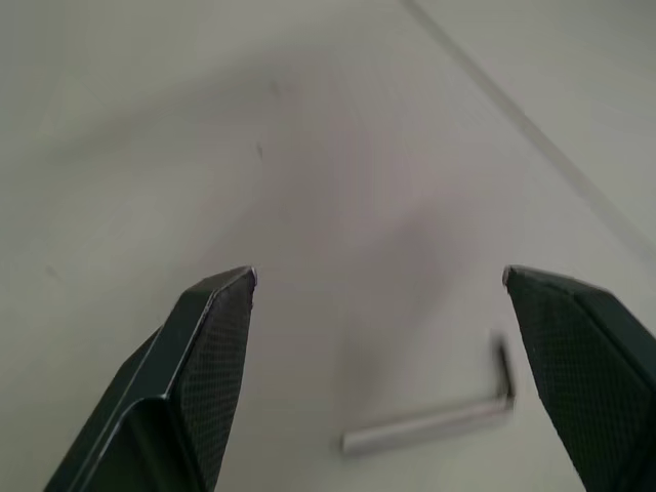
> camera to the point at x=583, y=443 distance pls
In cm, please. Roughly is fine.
About 7 cm.
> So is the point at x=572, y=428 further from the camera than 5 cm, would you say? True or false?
true
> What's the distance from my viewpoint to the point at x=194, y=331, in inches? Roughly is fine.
Approximately 3 in.
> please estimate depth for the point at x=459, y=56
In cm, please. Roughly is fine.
19 cm.
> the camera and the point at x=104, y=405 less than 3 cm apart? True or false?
false
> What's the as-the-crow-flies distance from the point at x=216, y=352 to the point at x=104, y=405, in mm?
My estimate is 20 mm.
